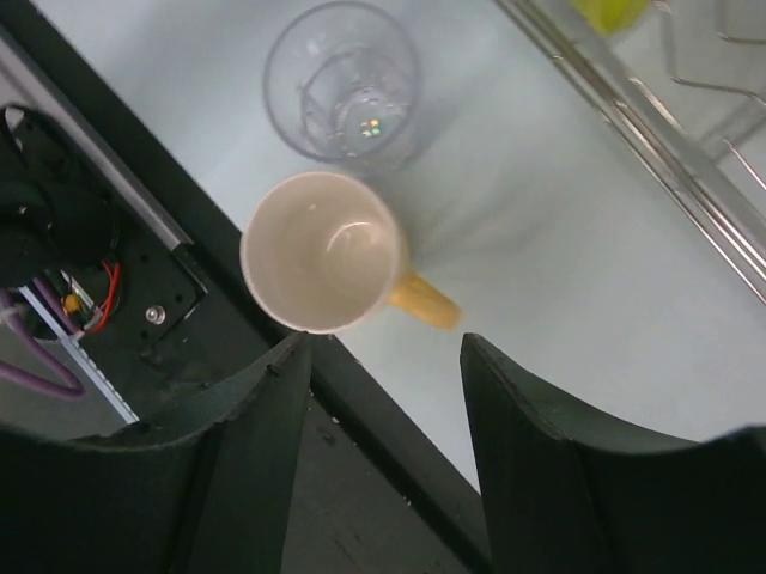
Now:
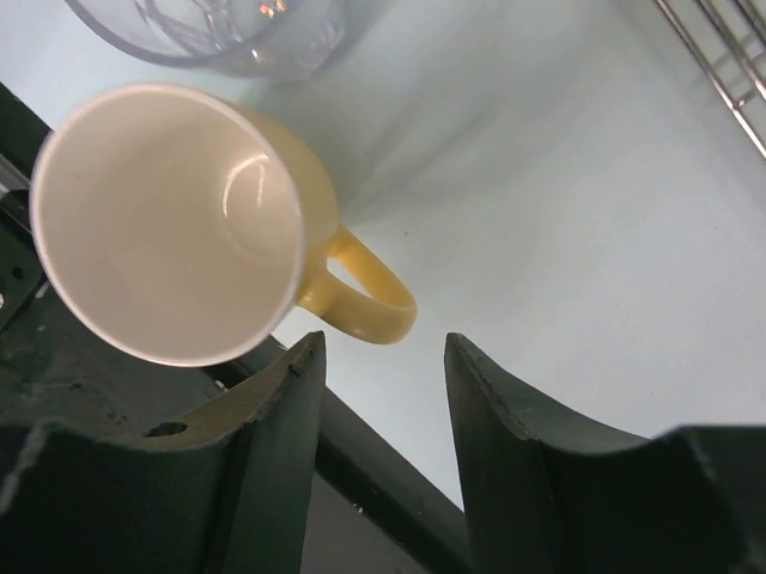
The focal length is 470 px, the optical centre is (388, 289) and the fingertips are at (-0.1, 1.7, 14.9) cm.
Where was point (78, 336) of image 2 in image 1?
[209, 347]
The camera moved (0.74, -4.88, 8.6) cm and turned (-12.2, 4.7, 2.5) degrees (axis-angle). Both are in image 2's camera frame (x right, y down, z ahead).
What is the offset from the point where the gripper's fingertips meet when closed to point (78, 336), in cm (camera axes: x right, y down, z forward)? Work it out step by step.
In image 1: (209, 347)
Lens distortion: small
Corrected for the turn = (209, 347) rotated by (12.2, -4.7, -2.5) degrees = (165, 256)
Shift in x = 165 - 78 = 87 px
Pixels from centre = 165 - 388 = -223 px
Depth = (focal length * move right - pixels from centre * move ahead) / shift = (470 * 0.74 - (-223) * 8.6) / 87 = (347.8 - (-1917.8)) / 87 = 2265.6 / 87 = 26.0 cm
Right of the camera ≈ -17.4 cm
Down from the camera ≈ 2.7 cm
Offset = (right, down, depth) - fingertips = (-17.4, 2.7, 26.0) - (-0.1, 1.7, 14.9) = (-17.3, 1.0, 11.1) cm
Is that point where the fingertips would close? no
